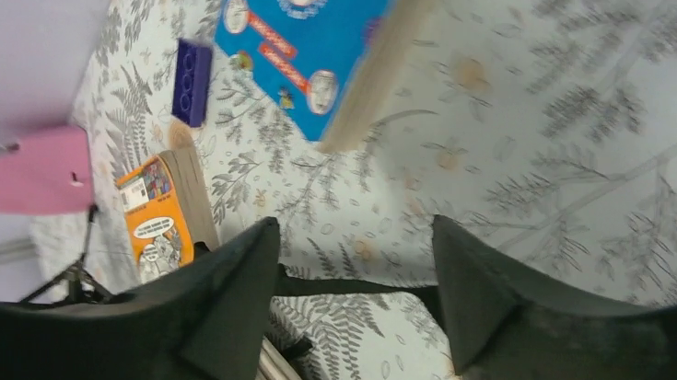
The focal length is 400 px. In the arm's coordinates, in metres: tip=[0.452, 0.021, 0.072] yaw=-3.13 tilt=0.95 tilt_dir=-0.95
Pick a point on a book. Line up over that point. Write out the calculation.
Book: at (324, 10)
Spot straight below the gripper: (440, 197)
Gap right in the picture ≈ -0.054 m
Gap up in the picture ≈ 0.095 m
Picture right, in the arm's axes = (cos(yaw), sin(yaw)) = (cos(-3.13), sin(-3.13)) = (-1.000, -0.012)
Picture up, in the arm's axes = (-sin(yaw), cos(yaw)) = (0.012, -1.000)
Move = gap right * picture right + gap up * picture up = -0.054 * (-1.000, -0.012) + 0.095 * (0.012, -1.000) = (0.055, -0.094) m
New position = tip + move = (0.452, 0.021) + (0.055, -0.094) = (0.507, -0.073) m
Distance to move = sqrt(0.055^2 + (-0.094)^2) = 0.109 m
Lined up before moving (within 0.02 m)? 0.109 >= 0.02, so no
